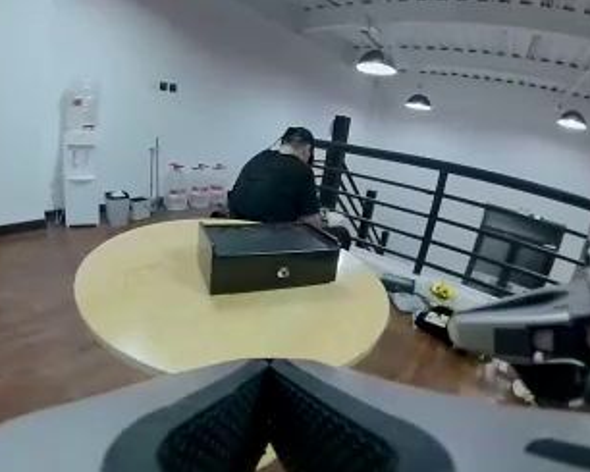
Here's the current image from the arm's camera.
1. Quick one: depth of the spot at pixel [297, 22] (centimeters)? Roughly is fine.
It's 372 cm away.
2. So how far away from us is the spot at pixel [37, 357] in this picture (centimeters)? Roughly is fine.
93 cm, roughly.
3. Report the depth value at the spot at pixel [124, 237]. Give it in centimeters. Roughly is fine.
63 cm, roughly.
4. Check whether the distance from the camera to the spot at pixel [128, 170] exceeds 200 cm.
yes
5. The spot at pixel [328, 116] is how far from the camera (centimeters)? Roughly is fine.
The spot at pixel [328, 116] sits about 505 cm away.
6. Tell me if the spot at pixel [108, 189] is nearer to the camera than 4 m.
yes
